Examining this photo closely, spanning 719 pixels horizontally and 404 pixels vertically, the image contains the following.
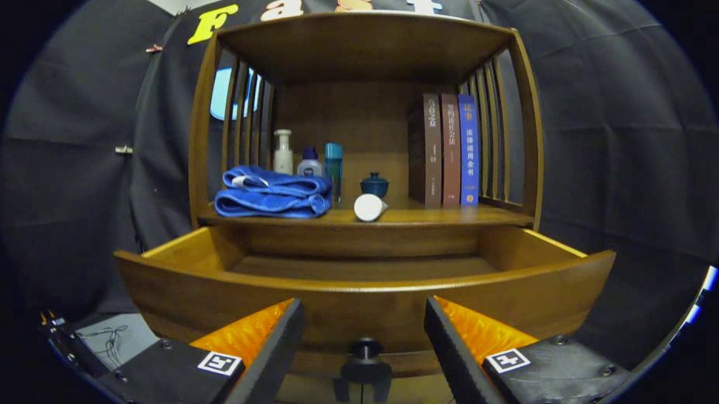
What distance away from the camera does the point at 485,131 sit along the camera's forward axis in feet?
1.59

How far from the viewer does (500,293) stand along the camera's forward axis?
0.16 metres

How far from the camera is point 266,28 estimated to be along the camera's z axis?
31.2cm

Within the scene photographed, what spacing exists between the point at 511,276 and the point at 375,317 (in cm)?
11.0

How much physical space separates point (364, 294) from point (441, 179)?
401 mm

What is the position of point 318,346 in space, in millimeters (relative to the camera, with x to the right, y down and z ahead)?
(-34, 134, 172)

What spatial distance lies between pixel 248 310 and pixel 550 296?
0.841 feet

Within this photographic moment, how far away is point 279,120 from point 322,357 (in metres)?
0.66

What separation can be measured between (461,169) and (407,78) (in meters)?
0.33

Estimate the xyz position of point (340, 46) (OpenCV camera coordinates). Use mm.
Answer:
(-40, -356, 415)

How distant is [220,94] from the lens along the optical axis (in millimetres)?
919

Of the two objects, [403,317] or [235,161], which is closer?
[403,317]

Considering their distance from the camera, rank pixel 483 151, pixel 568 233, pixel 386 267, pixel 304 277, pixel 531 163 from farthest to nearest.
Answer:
pixel 568 233, pixel 483 151, pixel 386 267, pixel 304 277, pixel 531 163

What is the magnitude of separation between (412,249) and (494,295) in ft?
1.07

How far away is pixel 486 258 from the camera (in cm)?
43.3

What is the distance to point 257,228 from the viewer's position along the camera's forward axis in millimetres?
483

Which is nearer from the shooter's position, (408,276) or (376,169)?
(408,276)

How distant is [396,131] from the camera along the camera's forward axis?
64.7cm

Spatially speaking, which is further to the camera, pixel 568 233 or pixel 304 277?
pixel 568 233

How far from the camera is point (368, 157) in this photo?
661 millimetres

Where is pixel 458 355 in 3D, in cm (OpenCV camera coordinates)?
(3.9, 7.0, 7.7)

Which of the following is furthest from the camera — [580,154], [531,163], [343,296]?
[580,154]

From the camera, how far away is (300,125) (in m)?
0.66
